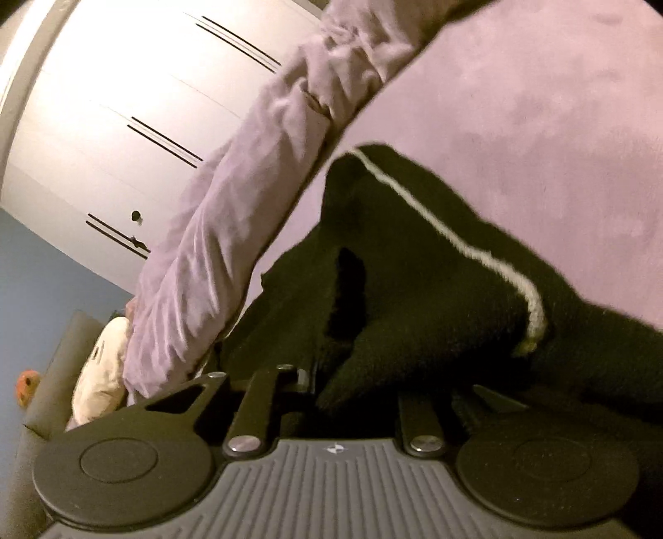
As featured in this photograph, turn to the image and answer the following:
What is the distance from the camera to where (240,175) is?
0.44 metres

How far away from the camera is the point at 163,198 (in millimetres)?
1844

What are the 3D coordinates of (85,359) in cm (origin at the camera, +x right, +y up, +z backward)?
(-134.0, -43.4, -122.4)

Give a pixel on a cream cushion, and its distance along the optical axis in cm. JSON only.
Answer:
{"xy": [103, 373], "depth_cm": 51.1}

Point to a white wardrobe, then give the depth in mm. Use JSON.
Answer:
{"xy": [124, 103], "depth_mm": 1426}

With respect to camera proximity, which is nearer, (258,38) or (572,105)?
(572,105)

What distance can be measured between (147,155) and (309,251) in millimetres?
2001

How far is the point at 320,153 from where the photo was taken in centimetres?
46.9

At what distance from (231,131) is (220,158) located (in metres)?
1.26

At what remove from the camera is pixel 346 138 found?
423 millimetres

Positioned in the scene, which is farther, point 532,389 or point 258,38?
point 258,38

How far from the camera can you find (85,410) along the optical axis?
47.6cm

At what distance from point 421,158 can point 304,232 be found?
0.613 feet

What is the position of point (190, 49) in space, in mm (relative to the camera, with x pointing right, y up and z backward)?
(-894, 1417, -1371)

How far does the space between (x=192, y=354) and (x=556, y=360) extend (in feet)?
1.74

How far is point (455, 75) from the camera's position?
0.810 feet

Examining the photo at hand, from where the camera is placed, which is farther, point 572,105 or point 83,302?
point 83,302

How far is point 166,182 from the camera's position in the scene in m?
1.80

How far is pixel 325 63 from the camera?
0.40m
